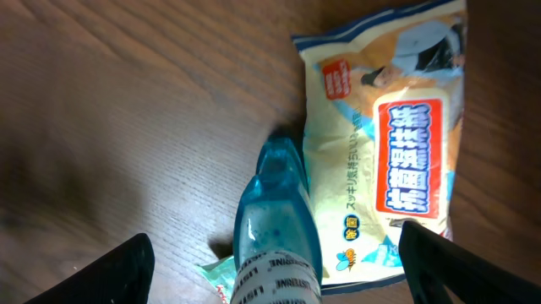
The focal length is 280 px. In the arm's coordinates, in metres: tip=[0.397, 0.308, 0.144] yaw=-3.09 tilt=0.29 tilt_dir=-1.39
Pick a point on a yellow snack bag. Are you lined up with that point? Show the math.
Yellow snack bag: pixel (385, 62)
Going straight down, the gripper lands at: (269, 234)
Gap right in the image ~ 0.068 m
Gap up in the image ~ 0.078 m
Image right, in the arm's axes = (cos(yaw), sin(yaw)) = (cos(-3.09), sin(-3.09)) = (-0.999, -0.052)
Image up, in the arm's axes = (-sin(yaw), cos(yaw)) = (0.052, -0.999)
Move = gap right * image right + gap up * image up = 0.068 * (-0.999, -0.052) + 0.078 * (0.052, -0.999) = (-0.064, -0.081) m
New position = tip + move = (0.397, 0.308) + (-0.064, -0.081) = (0.333, 0.227) m
Length of the move = sqrt((-0.064)**2 + (-0.081)**2) = 0.103 m
Lined up (within 0.02 m)? 0.103 >= 0.02, so no
